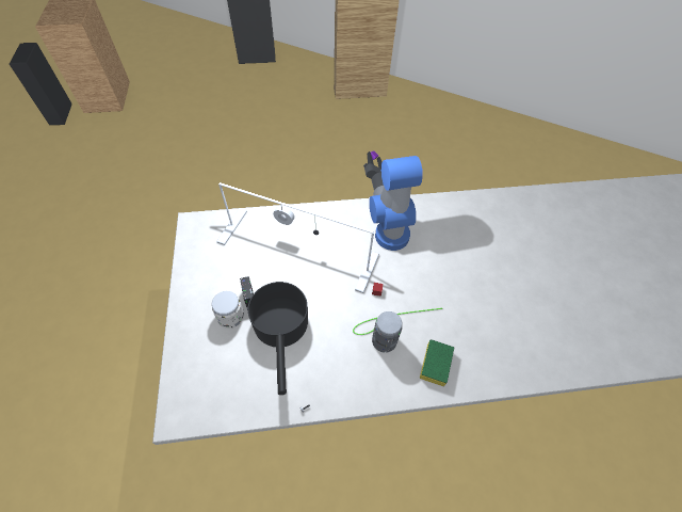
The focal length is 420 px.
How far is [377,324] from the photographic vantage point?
1.15 metres

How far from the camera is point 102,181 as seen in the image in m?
2.47

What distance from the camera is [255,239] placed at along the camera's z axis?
1.46m

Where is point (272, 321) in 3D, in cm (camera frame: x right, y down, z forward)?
(-20.8, 19.8, 128.4)

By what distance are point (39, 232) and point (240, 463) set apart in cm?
164.1

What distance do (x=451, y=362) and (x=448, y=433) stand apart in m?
0.71

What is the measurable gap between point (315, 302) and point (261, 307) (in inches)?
6.62

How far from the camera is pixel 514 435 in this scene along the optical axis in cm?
174.7

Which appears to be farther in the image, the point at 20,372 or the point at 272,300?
the point at 20,372

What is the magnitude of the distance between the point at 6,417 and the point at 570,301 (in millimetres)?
2190

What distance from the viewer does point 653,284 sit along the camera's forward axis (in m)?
1.40

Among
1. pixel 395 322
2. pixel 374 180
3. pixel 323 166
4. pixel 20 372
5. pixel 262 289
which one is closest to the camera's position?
pixel 395 322

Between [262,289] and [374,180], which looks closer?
[262,289]

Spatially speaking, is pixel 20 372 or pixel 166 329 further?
pixel 20 372

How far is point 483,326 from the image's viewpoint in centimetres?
129.8

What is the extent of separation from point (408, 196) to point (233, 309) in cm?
61.7

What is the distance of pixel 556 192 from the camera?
162.2cm

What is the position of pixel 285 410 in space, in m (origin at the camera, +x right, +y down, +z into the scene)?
(-0.151, 0.415, 1.144)

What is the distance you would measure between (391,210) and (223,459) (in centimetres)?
117.6

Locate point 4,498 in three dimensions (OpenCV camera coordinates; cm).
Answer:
(-124.6, 89.8, 157.4)

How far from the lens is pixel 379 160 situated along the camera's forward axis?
60.38 inches

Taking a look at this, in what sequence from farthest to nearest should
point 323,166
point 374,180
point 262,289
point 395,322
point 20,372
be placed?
point 323,166 → point 20,372 → point 374,180 → point 262,289 → point 395,322

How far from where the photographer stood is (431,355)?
3.948ft
